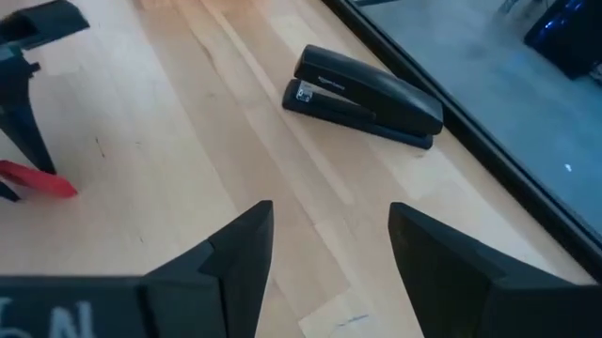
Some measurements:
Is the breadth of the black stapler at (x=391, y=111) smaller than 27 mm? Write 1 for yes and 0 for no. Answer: 0
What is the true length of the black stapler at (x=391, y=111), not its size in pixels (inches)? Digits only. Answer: 5.7
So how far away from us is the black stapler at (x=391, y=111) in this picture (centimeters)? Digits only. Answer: 28.3
